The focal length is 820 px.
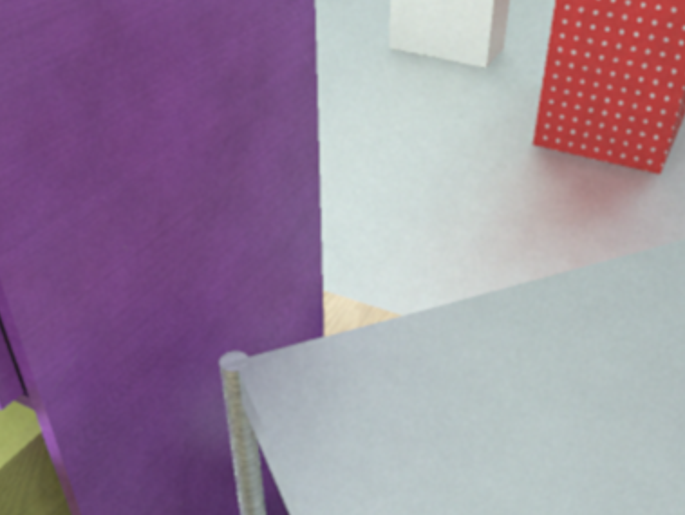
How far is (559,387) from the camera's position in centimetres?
29.5

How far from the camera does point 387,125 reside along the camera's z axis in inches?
107.21

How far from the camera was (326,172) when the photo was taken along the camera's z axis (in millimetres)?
2479

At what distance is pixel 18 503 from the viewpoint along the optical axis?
373mm

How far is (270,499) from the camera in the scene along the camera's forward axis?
590mm

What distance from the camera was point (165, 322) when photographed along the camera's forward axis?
41.2 cm
